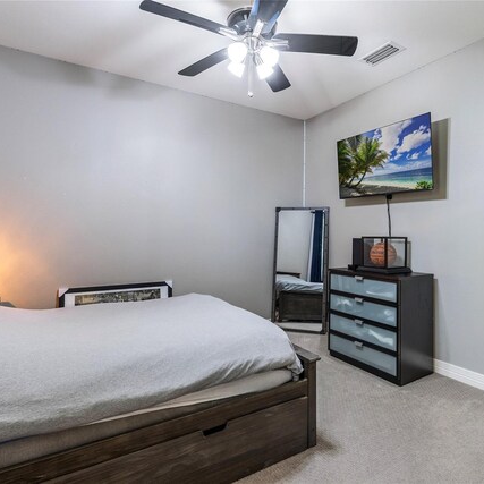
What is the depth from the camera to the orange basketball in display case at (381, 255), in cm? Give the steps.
Edge pixels: (369, 254), (396, 254)
Actual size parallel to the image plane ≈ 23.9 cm
Size in pixels = 396 - 369 = 27 px
Focal length ≈ 330 px
Depth = focal length × actual size / size in pixels = 330 × 23.9 / 27 = 292.1 cm
